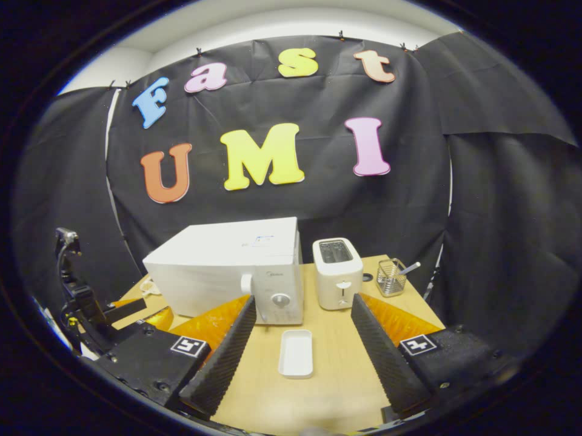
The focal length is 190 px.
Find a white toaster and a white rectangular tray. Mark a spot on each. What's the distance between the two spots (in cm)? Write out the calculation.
White toaster: pixel (337, 273), depth ≈ 46.5 cm
White rectangular tray: pixel (295, 353), depth ≈ 35.1 cm
Offset across the image ≈ 22.6 cm
Depth offset = 46.5 - 35.1 = 11.4 cm
Total distance = √(offset across the image² + depth offset²) = √(22.6² + 11.4²) = 25.3 cm
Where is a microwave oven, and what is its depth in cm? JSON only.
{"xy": [228, 266], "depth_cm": 38.7}
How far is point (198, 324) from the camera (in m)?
0.091
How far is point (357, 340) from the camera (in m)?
0.387
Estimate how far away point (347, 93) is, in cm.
69.1
